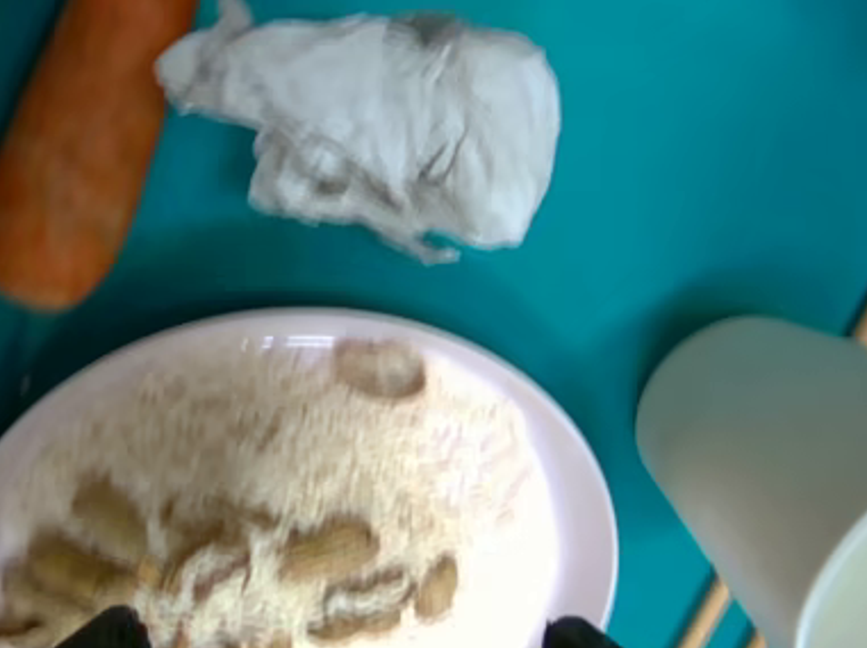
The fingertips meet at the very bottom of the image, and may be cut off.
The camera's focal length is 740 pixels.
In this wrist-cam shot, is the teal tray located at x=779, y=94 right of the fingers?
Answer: Yes.
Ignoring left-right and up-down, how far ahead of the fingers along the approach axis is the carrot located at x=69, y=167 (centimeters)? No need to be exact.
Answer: About 7 centimeters.
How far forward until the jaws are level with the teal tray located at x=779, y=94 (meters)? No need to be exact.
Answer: About 0.12 meters.
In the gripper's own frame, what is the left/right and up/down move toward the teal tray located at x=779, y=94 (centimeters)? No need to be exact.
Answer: Right by 11 centimeters / up by 6 centimeters.
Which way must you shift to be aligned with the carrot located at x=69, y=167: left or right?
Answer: Left.
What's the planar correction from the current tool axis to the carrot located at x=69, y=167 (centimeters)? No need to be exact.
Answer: Left by 5 centimeters / up by 5 centimeters.
